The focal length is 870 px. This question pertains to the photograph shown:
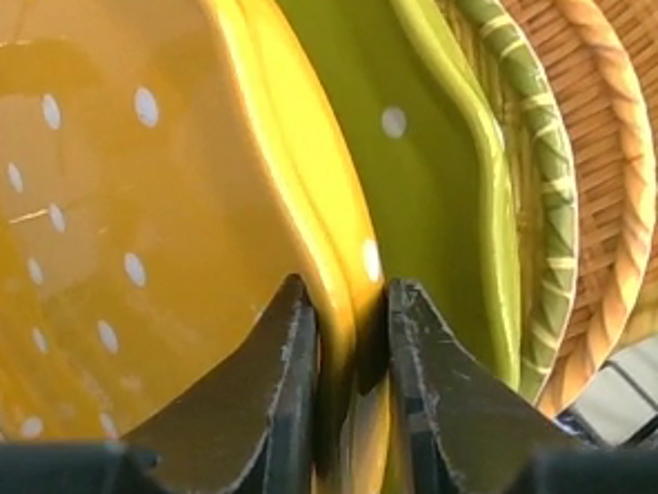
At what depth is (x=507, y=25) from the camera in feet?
0.679

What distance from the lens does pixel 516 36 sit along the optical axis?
20.6cm

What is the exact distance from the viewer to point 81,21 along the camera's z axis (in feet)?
0.591

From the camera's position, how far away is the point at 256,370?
102 mm

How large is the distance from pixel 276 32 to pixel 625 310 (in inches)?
5.39

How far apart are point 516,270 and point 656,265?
0.106m

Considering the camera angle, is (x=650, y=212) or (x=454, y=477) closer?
(x=454, y=477)

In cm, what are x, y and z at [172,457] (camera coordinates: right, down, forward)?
(-1.4, 1.8, 7.7)

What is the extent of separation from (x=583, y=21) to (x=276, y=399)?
0.599 ft

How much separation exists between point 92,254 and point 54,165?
2.3 centimetres

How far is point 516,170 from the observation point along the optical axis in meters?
0.216

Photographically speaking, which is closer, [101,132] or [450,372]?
[450,372]

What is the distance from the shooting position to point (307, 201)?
12.9 cm

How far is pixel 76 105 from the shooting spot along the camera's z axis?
18.9 cm

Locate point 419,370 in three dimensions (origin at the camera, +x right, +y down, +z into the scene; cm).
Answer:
(1.1, 1.4, 10.2)

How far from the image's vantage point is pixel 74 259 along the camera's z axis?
205mm

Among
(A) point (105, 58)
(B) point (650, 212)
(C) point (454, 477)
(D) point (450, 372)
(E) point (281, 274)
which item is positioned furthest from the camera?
(B) point (650, 212)

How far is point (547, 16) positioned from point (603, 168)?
0.048 m

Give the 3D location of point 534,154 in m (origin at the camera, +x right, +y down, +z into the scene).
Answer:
(0.050, -0.023, 0.209)

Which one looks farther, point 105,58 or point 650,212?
point 650,212

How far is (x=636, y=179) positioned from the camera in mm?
228

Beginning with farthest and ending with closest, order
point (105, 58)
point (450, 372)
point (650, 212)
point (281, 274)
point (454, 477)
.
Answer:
point (650, 212) → point (105, 58) → point (281, 274) → point (450, 372) → point (454, 477)

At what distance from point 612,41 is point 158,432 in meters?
0.193
